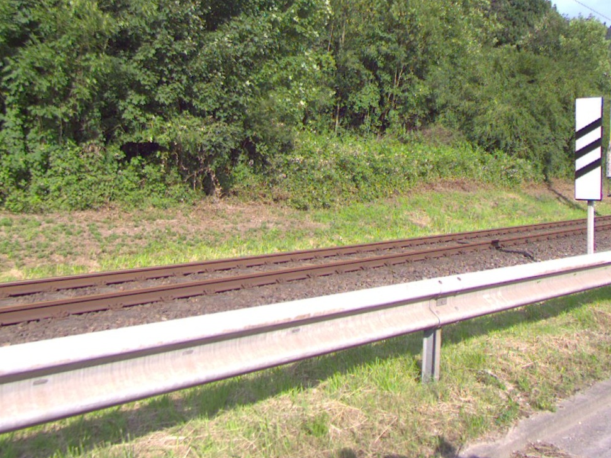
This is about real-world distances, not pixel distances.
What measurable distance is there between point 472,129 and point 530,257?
33.2 m

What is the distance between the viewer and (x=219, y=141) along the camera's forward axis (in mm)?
17586

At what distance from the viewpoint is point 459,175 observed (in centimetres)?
3233

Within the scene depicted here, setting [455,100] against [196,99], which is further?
[455,100]

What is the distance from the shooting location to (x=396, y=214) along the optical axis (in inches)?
930

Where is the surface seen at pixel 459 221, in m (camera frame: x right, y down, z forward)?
(5.93, -0.31, 24.74)

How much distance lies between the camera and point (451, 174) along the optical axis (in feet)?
104

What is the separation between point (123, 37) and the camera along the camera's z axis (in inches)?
787

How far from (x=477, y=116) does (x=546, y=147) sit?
492 cm

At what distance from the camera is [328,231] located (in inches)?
761

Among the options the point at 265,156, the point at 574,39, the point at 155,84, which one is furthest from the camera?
the point at 574,39

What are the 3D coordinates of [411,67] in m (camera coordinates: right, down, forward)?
(7.67, -11.25, 44.96)

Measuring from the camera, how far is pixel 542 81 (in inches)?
1792

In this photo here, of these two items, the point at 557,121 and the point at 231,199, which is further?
the point at 557,121

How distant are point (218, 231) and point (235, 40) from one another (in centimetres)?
683

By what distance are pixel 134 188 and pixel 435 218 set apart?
12.2 metres

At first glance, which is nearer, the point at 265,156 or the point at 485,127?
the point at 265,156

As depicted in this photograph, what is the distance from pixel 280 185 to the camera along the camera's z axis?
22.0 metres

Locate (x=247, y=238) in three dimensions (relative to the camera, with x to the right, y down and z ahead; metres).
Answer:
(-1.57, 0.23, 16.81)

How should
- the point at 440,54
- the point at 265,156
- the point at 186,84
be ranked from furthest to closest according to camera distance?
the point at 440,54
the point at 265,156
the point at 186,84

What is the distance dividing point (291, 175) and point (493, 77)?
30.7 metres

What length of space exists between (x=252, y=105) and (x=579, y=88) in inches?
1313

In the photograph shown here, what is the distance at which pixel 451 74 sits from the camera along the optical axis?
47.1m
